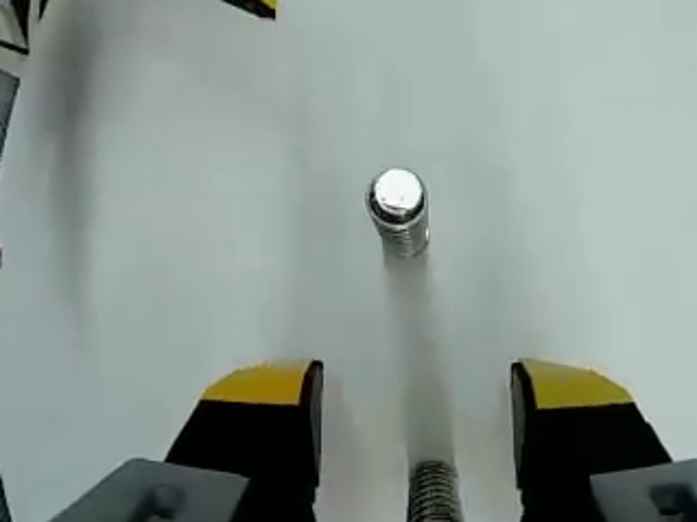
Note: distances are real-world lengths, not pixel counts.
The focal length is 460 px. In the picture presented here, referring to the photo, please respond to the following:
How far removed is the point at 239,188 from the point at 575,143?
14.0cm

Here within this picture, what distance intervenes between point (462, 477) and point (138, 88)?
0.220 m

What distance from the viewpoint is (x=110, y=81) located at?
0.674 ft

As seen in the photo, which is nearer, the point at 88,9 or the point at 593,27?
the point at 593,27

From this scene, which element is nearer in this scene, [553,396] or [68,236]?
[553,396]

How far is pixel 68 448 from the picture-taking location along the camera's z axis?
16.8 centimetres

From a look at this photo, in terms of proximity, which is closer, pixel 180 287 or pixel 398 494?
pixel 398 494

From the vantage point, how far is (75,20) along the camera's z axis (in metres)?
0.221

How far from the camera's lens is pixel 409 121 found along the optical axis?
0.591ft

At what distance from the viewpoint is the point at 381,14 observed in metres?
0.193

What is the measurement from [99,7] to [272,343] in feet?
0.729

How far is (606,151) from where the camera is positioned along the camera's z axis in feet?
0.551

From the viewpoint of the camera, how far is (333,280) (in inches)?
6.72

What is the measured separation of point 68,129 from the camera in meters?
0.202

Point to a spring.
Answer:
[435, 507]

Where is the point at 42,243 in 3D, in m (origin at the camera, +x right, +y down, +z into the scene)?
(-0.149, -0.002, 0.190)

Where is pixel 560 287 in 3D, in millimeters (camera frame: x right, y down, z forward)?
(78, 12, 160)

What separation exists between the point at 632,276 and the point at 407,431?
0.103 meters
